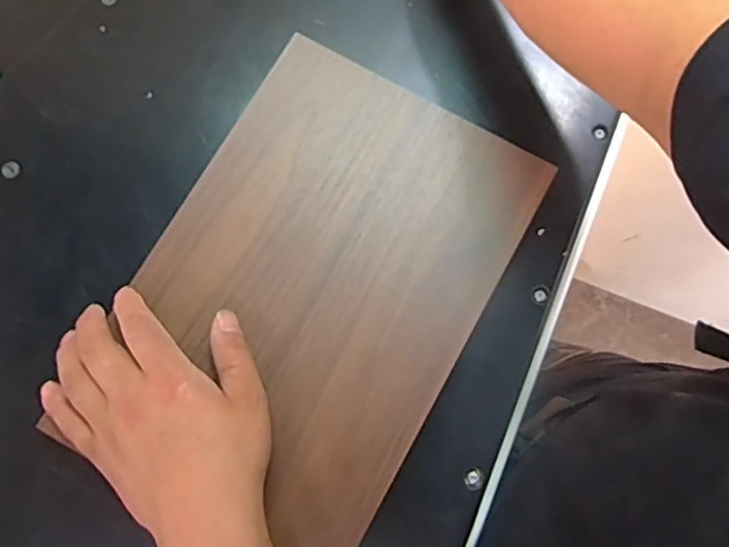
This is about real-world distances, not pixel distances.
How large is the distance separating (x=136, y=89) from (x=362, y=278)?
0.211 metres

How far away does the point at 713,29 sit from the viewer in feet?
0.757

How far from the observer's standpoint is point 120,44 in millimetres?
450

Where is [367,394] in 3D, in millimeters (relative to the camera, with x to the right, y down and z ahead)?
(2, 74, 380)

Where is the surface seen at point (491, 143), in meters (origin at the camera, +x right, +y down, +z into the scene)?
(0.084, -0.085, 0.407)

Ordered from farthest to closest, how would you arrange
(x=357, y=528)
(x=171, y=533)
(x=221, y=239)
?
(x=221, y=239) > (x=357, y=528) > (x=171, y=533)

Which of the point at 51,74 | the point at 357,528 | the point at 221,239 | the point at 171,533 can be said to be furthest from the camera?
the point at 51,74

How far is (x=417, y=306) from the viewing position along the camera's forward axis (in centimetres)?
38.9

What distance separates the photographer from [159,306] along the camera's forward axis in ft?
1.273

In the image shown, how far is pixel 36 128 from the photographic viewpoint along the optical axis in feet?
1.443

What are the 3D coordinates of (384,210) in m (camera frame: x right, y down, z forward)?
(0.013, -0.041, 0.402)

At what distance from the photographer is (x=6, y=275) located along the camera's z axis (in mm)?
418

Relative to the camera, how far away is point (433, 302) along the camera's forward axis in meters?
0.389

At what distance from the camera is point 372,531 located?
37.4 centimetres

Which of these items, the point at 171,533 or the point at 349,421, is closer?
the point at 171,533

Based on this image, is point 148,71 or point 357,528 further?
point 148,71

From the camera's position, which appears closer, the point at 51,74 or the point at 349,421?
the point at 349,421

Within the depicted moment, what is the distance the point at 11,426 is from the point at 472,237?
1.020ft

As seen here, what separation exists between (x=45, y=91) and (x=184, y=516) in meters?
0.306

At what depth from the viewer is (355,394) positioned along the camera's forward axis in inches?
14.93

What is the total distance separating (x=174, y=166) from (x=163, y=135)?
2.4cm

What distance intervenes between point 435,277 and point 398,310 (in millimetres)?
32

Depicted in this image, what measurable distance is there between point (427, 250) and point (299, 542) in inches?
7.51
